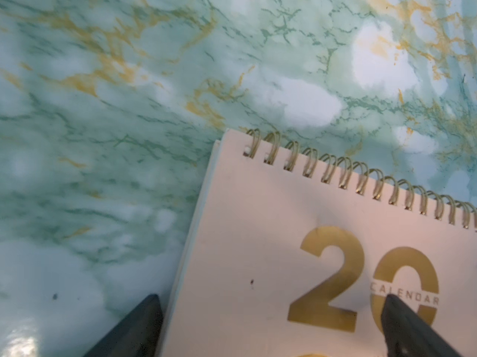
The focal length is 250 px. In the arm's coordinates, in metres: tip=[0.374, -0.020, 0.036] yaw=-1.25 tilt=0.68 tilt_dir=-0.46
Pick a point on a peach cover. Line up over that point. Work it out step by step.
Peach cover: at (246, 266)
Going straight down, the gripper lands at: (267, 307)
Gap right in the picture ~ -0.006 m
Gap up in the picture ~ 0.016 m
Picture right, in the arm's axes = (cos(yaw), sin(yaw)) = (cos(-1.25), sin(-1.25)) = (0.315, -0.949)
Picture up, in the arm's axes = (-sin(yaw), cos(yaw)) = (0.949, 0.315)
Move = gap right * picture right + gap up * picture up = -0.006 * (0.315, -0.949) + 0.016 * (0.949, 0.315) = (0.013, 0.011) m
Target = tip + move = (0.374, -0.020) + (0.013, 0.011) = (0.387, -0.009) m
Length of the move = sqrt(0.013**2 + 0.011**2) = 0.017 m
Lined up already (within 0.02 m)? 0.017 < 0.02, so yes
